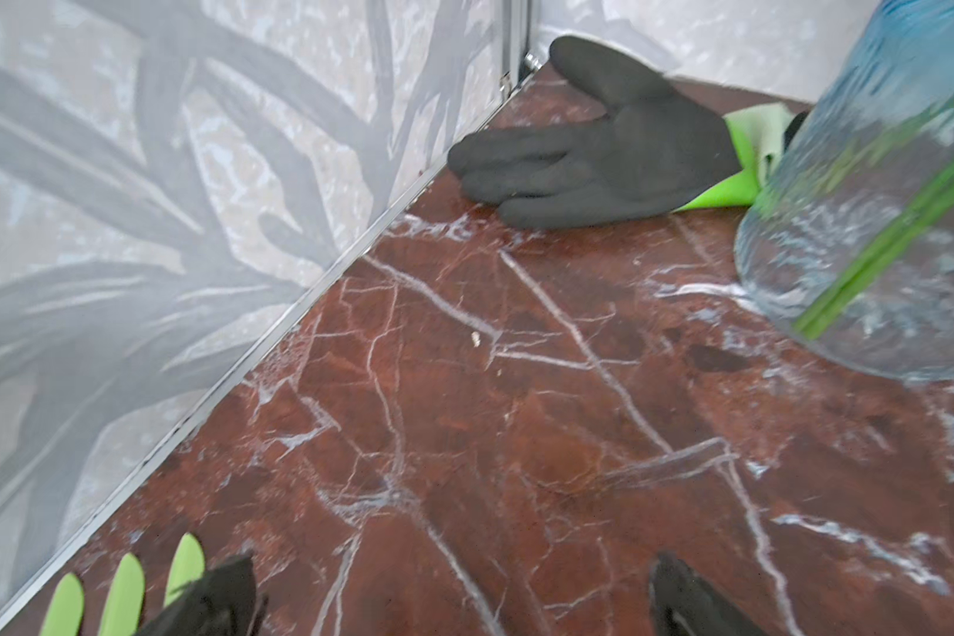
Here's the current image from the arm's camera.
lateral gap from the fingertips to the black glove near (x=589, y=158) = Right 9.0 cm
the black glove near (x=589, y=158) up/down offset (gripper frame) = Up 7.7 cm
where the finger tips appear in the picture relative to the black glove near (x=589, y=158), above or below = Below
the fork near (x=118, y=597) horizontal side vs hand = Left
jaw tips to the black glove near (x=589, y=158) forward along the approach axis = 21.8 cm
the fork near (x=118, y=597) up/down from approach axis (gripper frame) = Down 7.7 cm
